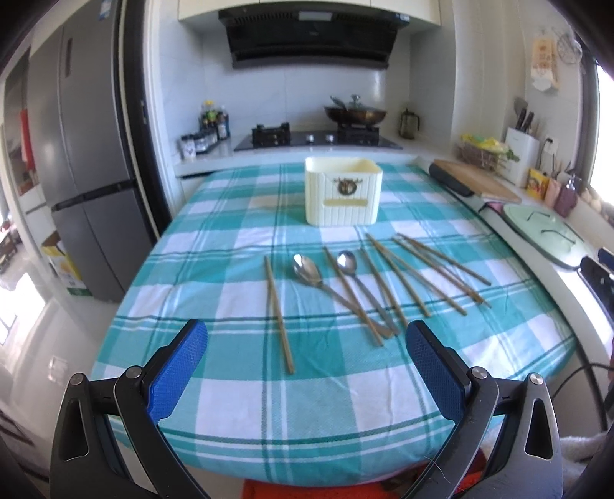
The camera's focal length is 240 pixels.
**Question:** Which of the checked worktop near (230,403) and the cream holder near (344,196) is at the front, depth-wise?
**Answer:** The checked worktop.

**Question:** I need to know which of the surface at (322,126) and the surface at (273,302) is farther from the camera.
**Answer:** The surface at (322,126).

**Question:** Identify the one closer to the camera: the surface at (411,140) or the surface at (477,157).
**Answer:** The surface at (477,157).

